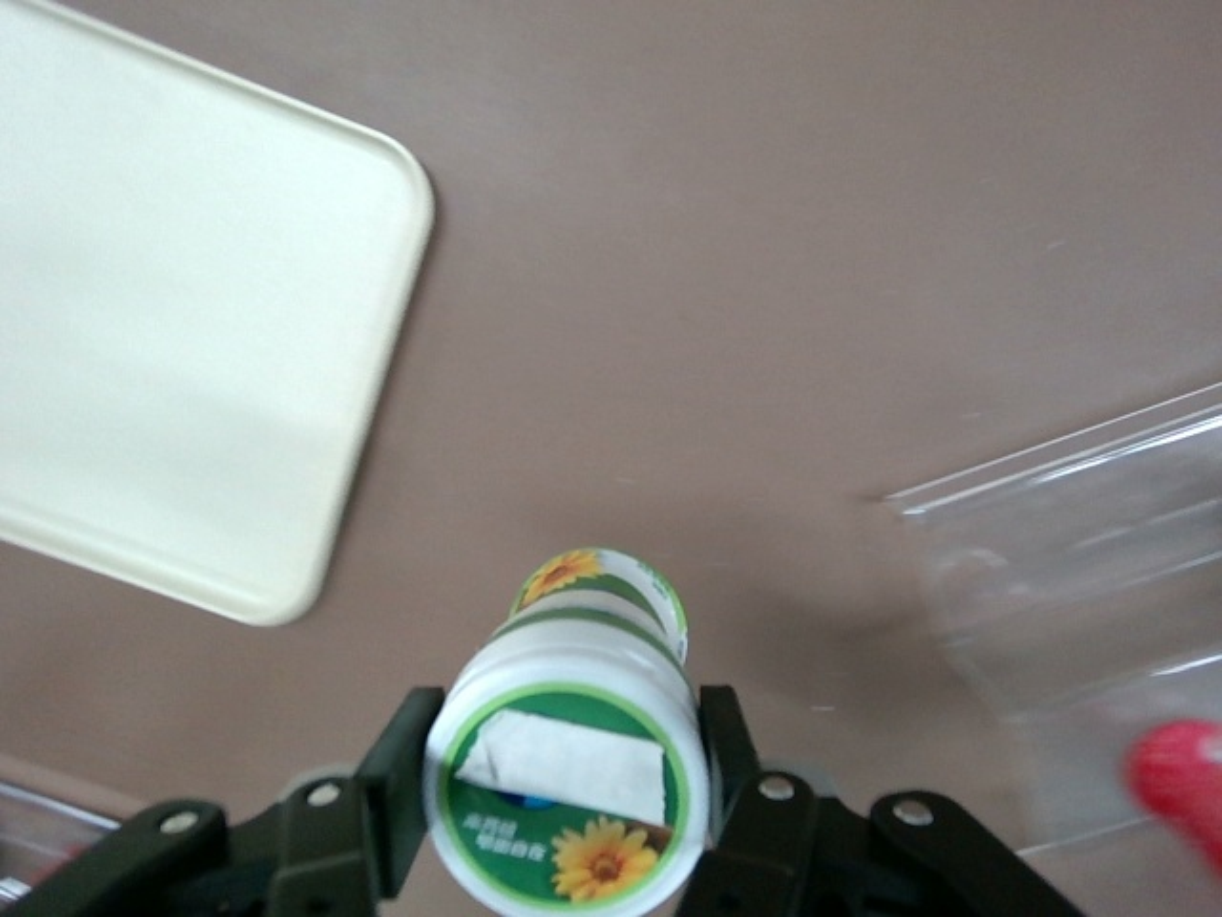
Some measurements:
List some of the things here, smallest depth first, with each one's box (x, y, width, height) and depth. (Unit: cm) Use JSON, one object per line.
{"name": "white plastic tray", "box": [0, 0, 432, 625], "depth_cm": 37.6}
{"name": "clear plastic container", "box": [888, 386, 334, 458], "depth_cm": 40.6}

